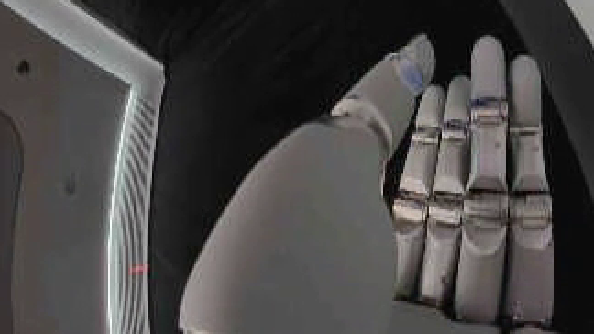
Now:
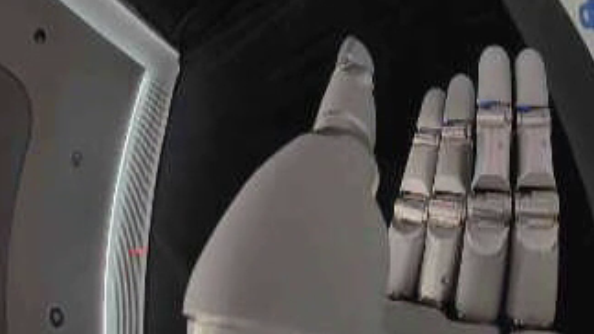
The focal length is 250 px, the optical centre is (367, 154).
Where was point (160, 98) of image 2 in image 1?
[148, 113]
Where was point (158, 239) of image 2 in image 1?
[157, 254]
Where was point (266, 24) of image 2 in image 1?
[247, 25]
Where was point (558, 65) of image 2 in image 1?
[538, 28]
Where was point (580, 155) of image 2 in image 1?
[568, 121]
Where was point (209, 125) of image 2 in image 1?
[198, 134]
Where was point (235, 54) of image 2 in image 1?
[218, 59]
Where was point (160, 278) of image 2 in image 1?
[162, 293]
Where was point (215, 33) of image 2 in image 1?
[197, 41]
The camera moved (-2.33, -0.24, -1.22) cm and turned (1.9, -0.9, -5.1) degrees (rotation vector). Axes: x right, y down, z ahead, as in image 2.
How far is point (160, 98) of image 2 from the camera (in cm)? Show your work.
Match in image 1: (148, 113)
Lens distortion: too large to triangulate
Depth by eye ≈ 125.2 cm
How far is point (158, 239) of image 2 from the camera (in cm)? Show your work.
Match in image 1: (157, 254)
Lens distortion: too large to triangulate
Depth by eye ≈ 108.3 cm
